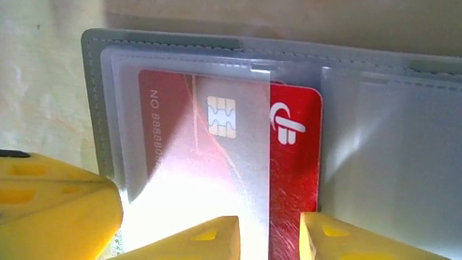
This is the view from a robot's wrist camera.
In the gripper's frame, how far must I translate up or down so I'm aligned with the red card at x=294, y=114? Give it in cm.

3.0 cm up

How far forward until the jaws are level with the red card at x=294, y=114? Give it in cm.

around 0.8 cm

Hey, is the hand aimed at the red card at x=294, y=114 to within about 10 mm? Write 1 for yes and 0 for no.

0

